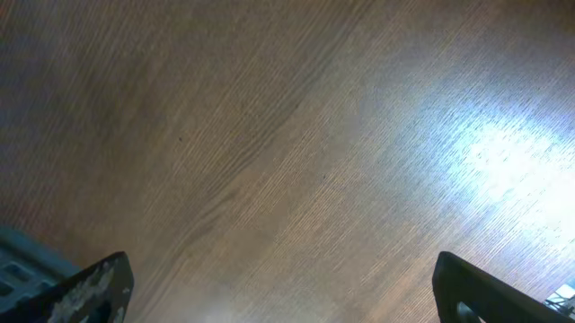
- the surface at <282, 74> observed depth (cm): 28.7
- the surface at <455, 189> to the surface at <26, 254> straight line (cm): 48.4
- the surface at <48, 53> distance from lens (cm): 28.6
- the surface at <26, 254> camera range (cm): 32.8
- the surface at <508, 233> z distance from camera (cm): 32.7
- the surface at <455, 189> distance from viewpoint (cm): 31.4
